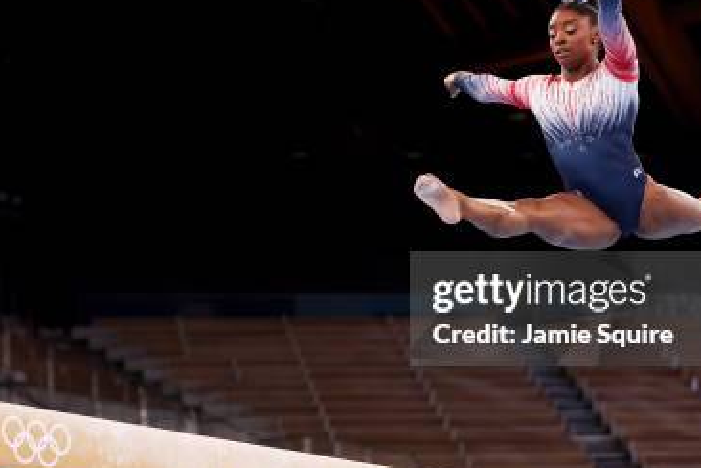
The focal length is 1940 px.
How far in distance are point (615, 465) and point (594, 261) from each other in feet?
38.6

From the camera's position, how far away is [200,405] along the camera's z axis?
82.0ft

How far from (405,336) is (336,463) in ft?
58.0

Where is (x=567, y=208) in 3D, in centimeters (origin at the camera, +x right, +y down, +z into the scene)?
(113, -13, 1008)

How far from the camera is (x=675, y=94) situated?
23733mm

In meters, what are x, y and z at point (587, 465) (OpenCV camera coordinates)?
(2.85, 2.78, 23.55)

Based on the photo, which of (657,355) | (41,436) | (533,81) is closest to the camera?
(41,436)

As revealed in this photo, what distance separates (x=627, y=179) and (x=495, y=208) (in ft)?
2.49

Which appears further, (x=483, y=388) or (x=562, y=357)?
(x=483, y=388)

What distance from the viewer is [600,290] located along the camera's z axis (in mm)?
12063

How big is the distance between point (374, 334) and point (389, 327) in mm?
357

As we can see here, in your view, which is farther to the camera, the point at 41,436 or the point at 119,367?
the point at 119,367

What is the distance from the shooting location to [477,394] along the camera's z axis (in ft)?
82.3

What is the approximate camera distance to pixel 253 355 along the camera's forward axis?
26206mm

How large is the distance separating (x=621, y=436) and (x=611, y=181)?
571 inches

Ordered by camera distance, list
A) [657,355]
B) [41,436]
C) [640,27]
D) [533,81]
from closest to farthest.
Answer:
[41,436] → [533,81] → [657,355] → [640,27]

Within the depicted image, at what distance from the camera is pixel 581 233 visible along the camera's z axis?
1013cm

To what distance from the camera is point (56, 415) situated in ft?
26.7

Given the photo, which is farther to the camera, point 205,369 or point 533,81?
point 205,369

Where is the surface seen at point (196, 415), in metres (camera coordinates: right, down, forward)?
(-1.94, 2.27, 24.43)

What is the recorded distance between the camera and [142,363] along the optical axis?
26048mm

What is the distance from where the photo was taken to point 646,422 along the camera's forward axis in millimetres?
24264

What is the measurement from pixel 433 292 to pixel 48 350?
13.2m
